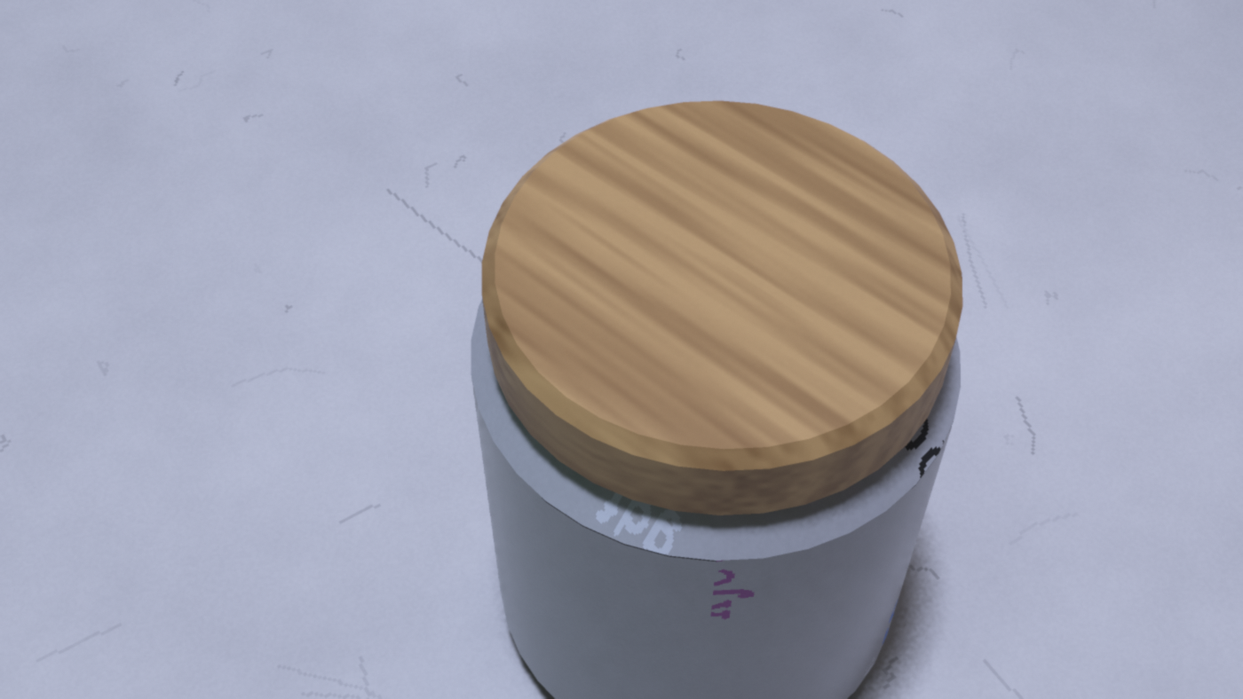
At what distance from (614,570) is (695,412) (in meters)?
0.032

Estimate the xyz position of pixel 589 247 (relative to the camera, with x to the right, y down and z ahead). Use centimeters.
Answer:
(-0.5, -1.4, 21.2)

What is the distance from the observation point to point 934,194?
13.65 inches

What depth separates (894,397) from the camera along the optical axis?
0.196m

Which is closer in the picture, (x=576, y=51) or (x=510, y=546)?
(x=510, y=546)

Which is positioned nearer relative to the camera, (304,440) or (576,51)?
(304,440)

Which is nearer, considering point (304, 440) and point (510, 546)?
point (510, 546)

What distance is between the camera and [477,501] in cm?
29.7

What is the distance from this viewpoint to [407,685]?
273 millimetres

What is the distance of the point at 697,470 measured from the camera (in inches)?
7.56

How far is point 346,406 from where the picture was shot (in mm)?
311

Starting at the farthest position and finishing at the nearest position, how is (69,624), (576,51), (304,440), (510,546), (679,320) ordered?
(576,51) → (304,440) → (69,624) → (510,546) → (679,320)

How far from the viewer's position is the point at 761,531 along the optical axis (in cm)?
20.4

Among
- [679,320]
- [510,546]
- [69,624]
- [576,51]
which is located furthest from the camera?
[576,51]

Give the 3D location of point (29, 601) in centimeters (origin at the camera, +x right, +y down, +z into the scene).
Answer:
(-11.2, 4.8, 28.4)

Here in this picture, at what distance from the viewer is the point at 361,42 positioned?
37.8 cm

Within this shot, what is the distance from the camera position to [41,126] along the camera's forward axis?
360mm

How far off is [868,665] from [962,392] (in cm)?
7.3

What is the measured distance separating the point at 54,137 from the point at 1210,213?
0.889ft

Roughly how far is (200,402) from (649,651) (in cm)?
12.8

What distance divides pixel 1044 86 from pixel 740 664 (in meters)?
0.198

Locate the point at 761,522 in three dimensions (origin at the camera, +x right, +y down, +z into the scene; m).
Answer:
(0.019, 0.023, 0.204)

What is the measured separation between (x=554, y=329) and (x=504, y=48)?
0.623 ft
